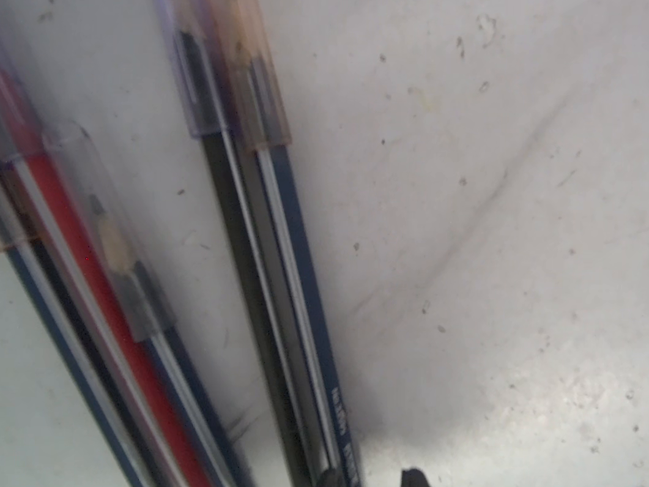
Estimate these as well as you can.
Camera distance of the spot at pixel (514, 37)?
8.5 cm
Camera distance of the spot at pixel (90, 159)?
10.2 cm
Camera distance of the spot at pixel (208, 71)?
9.3 cm
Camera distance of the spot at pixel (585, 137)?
8.5 cm
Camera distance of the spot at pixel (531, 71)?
8.5 cm
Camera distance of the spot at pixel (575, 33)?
8.2 cm
